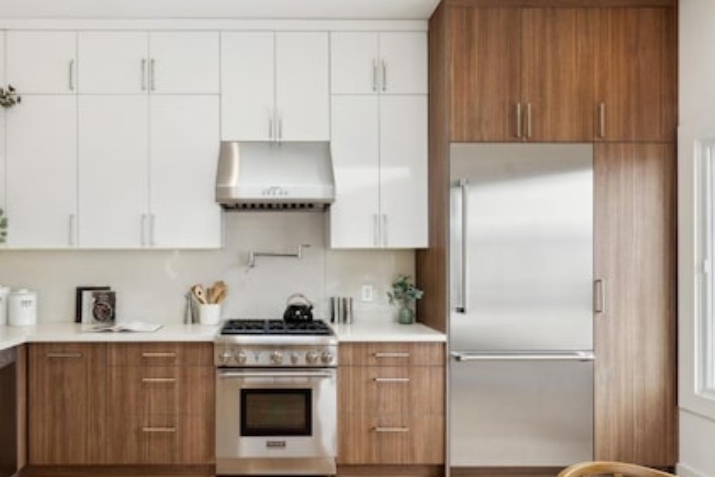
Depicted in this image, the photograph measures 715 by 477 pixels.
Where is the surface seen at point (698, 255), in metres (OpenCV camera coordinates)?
(1.93, 0.11, 3.22)

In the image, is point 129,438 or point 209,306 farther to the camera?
point 209,306

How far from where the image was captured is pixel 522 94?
128 inches

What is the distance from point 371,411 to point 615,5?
2.85 metres

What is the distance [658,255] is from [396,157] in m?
1.67

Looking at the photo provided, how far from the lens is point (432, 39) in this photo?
3.44 metres

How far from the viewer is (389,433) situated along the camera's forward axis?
306 cm

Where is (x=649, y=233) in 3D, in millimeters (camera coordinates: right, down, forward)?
(1721, -23, 3327)

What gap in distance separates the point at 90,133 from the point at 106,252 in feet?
2.78

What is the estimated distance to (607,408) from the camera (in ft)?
10.7

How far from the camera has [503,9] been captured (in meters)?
3.25

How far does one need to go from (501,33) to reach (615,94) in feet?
2.55

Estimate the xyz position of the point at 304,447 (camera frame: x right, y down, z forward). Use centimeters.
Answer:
(-33, 126, 298)

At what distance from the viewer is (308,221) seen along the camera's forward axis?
3643 millimetres

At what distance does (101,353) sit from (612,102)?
3.42m

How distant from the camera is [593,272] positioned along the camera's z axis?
128 inches

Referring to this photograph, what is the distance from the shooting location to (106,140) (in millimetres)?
3156

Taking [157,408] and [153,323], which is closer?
[157,408]

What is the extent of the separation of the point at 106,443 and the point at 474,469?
2230mm

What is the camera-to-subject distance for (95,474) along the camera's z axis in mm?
2850
